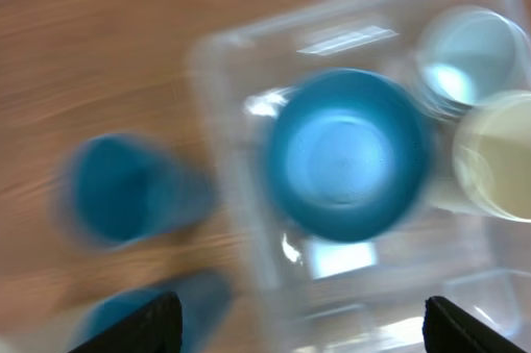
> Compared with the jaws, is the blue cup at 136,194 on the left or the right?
Pretty sure it's left.
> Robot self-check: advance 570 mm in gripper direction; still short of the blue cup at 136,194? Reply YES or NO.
NO.
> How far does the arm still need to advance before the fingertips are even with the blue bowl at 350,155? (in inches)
I'd say 11.5 in.
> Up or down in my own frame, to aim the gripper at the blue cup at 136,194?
In the end effector's frame, pointing straight at the blue cup at 136,194 requires the gripper to move down.
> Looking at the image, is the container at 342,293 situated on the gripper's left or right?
I'm going with right.
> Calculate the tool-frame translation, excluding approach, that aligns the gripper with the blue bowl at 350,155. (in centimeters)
It's 4.9 cm to the right and 6.3 cm down.
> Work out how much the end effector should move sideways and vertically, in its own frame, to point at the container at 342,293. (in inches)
In the gripper frame, pointing the fingers straight at the container at 342,293 calls for a shift of 1.7 in to the right and 8.7 in down.
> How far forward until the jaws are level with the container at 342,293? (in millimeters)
242 mm along the approach axis.
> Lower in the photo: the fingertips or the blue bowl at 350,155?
In the photo, the fingertips appear lower than the blue bowl at 350,155.
